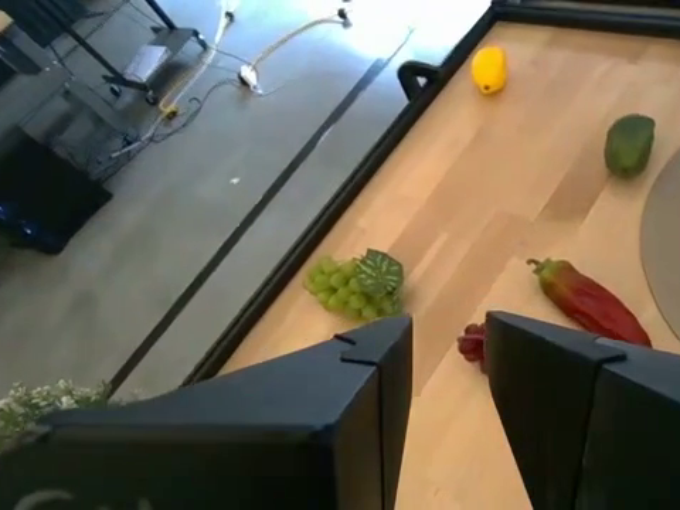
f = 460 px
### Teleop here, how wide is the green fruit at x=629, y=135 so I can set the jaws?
~4.6 cm

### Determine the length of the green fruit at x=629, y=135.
~6.8 cm

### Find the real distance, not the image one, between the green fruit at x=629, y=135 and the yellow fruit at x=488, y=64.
~22.7 cm

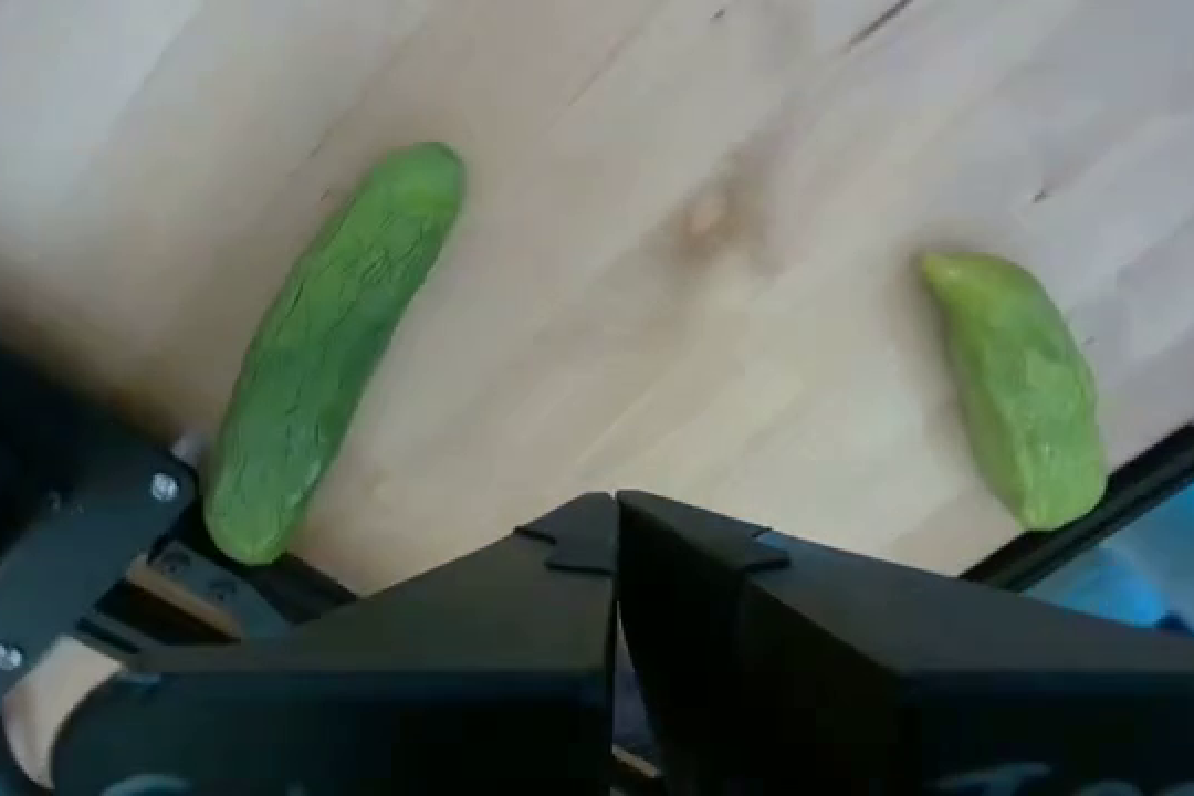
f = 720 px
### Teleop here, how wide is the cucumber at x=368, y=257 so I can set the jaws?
~3.5 cm

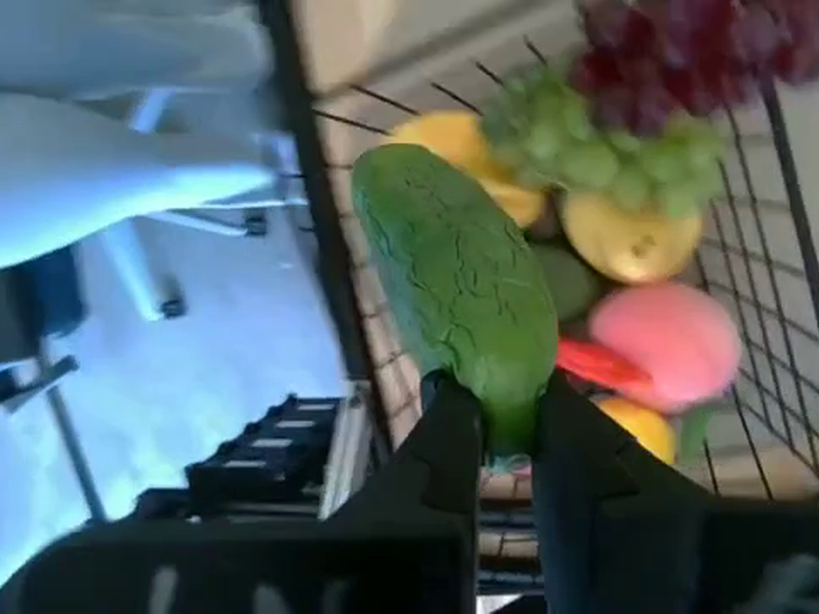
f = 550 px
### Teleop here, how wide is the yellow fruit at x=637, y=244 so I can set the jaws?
~3.5 cm

